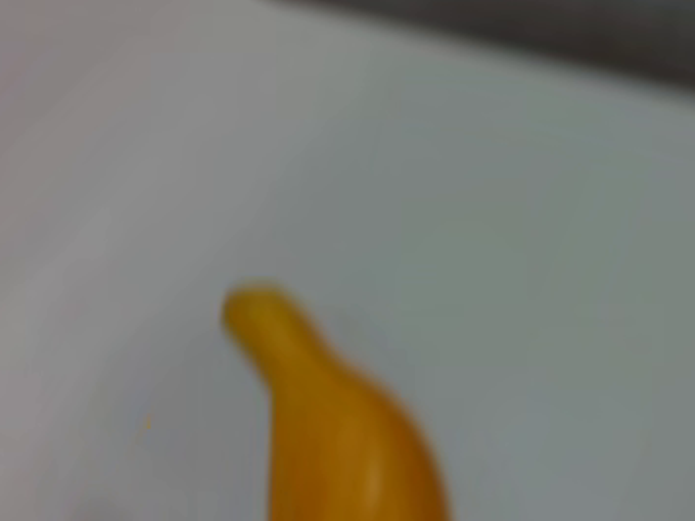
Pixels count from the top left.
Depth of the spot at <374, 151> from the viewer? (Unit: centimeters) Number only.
49.2
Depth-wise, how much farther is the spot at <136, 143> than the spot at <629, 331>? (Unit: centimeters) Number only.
8.9
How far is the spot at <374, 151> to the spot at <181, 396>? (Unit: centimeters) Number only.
14.4
